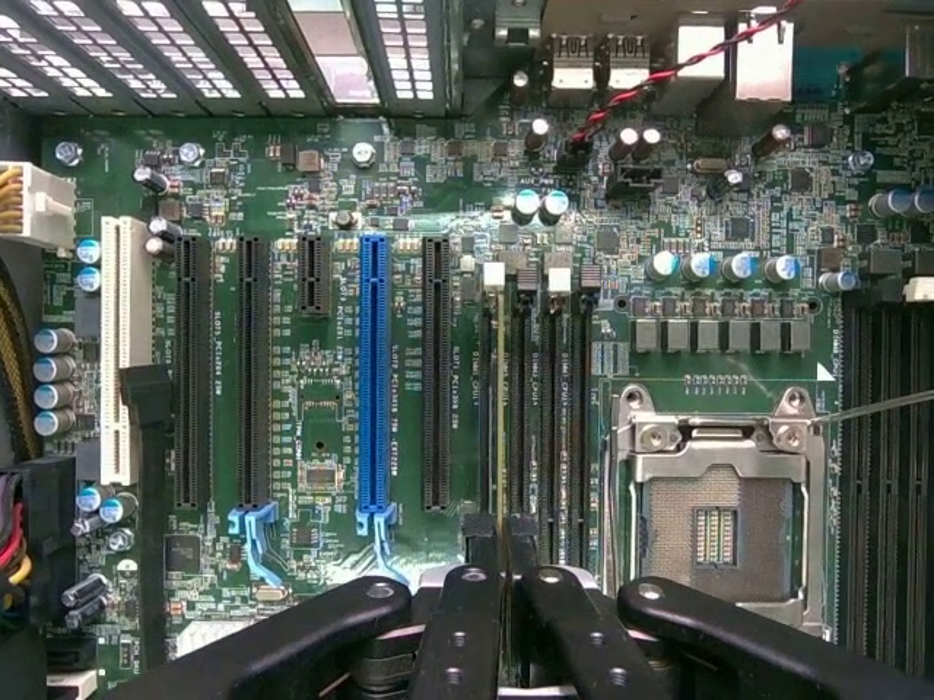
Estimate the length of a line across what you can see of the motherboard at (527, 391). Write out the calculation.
Real size ≈ 26.5 cm
Opposite edges: (71, 403), (841, 383)
Apparent size = sqrt((841 - 71)^2 + (403 - 383)^2) = 770 px
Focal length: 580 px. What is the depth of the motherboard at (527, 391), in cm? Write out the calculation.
Distance from the camera = focal length * real size / apparent size = 580 * 26.5 / 770 = 20.0 cm
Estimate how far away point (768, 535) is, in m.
0.194
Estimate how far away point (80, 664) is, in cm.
19.2
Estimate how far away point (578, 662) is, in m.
0.078
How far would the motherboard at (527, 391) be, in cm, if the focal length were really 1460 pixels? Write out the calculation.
Distance from the camera = focal length * real size / apparent size = 1460 * 26.5 / 770 = 50.2 cm
